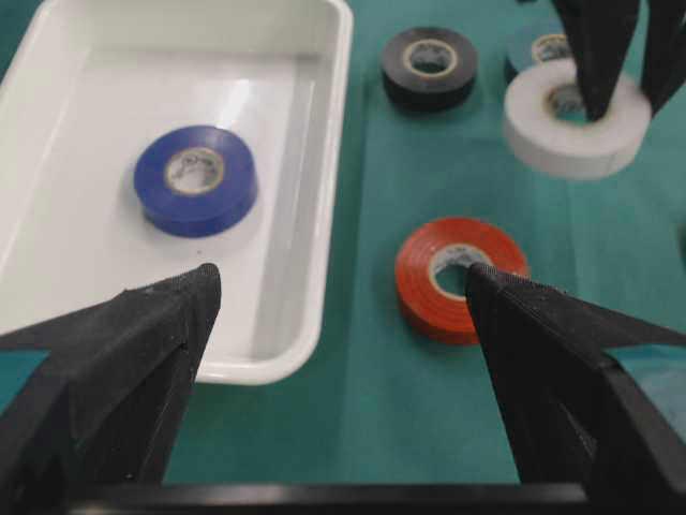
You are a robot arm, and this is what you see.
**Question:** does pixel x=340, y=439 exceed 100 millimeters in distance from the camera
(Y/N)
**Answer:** Y.

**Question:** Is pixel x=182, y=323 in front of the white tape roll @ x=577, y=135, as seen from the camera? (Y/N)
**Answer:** Y.

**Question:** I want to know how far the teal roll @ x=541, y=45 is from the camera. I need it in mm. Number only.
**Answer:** 480

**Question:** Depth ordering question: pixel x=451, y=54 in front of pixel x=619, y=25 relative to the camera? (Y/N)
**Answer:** N.

